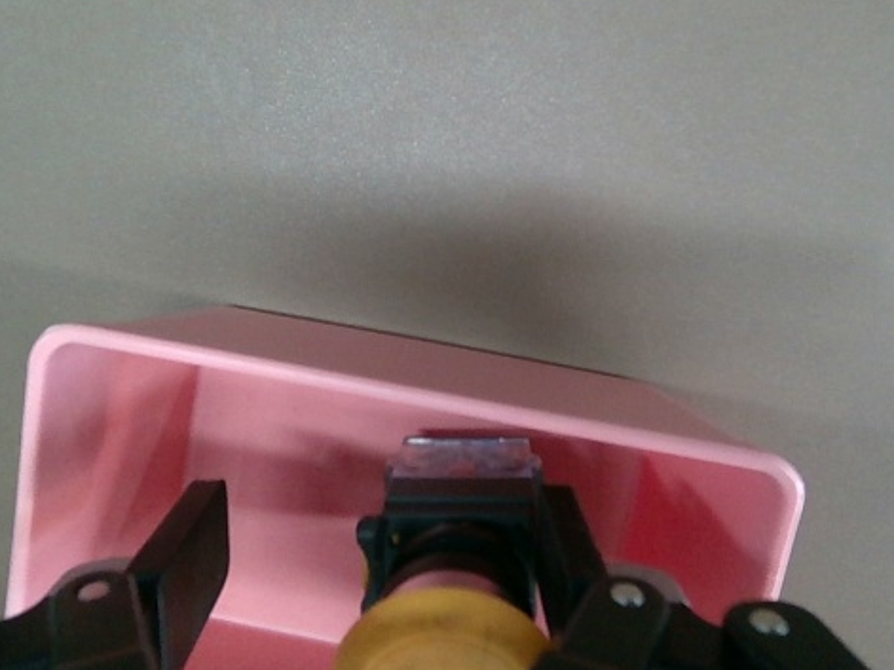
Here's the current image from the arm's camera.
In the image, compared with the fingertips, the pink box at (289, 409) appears higher.
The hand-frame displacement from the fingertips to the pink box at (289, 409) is 3.0 cm left, 1.1 cm up and 4.4 cm forward.
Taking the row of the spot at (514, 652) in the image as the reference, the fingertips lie above it.
